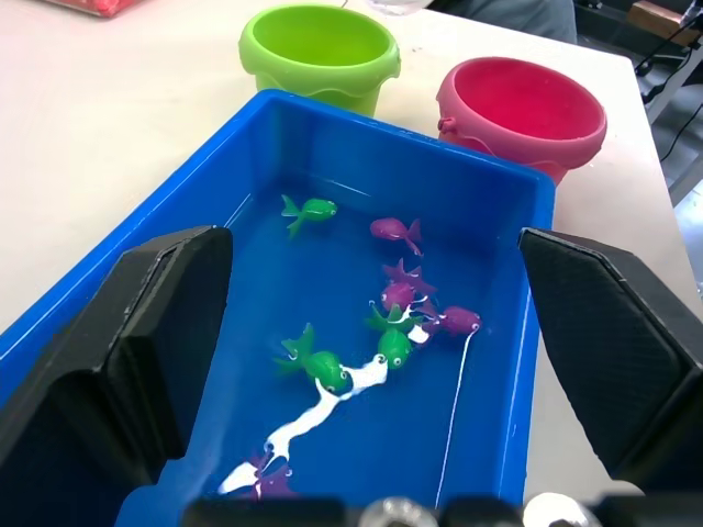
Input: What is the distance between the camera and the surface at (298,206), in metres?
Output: 0.304 m
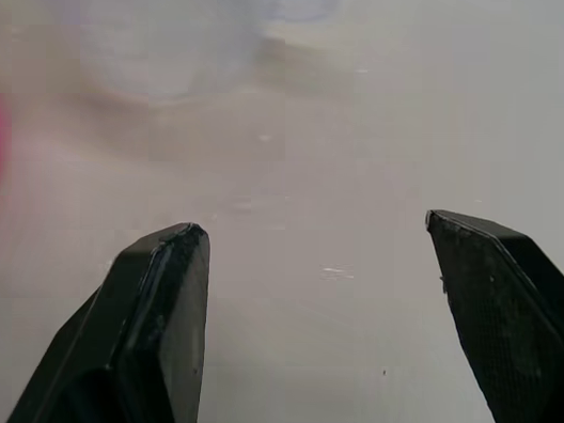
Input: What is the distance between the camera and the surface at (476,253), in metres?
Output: 0.078 m
